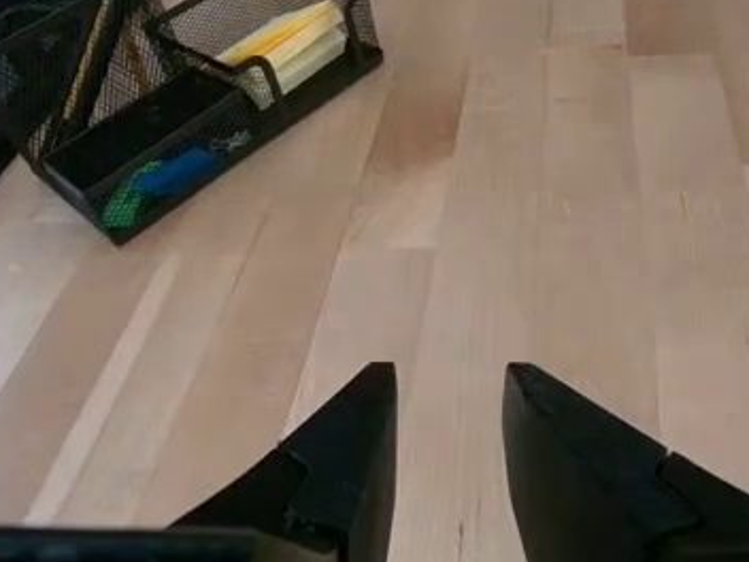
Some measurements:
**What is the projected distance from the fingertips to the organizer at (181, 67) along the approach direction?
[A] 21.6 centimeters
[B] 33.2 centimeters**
[B]

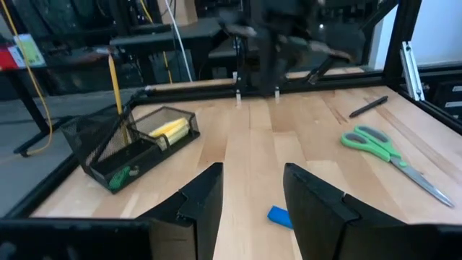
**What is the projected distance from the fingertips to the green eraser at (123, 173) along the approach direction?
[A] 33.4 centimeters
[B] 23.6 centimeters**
[B]

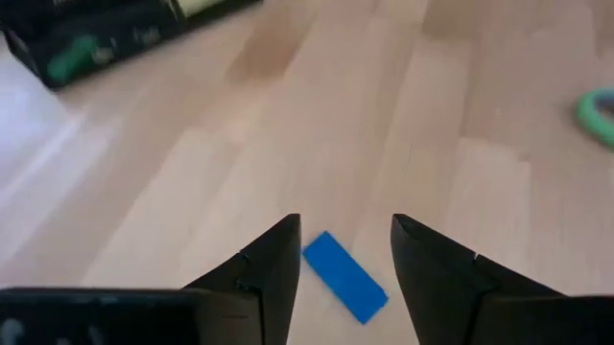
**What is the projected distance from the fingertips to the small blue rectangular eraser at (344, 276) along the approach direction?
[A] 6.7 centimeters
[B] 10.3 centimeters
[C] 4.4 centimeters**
[C]

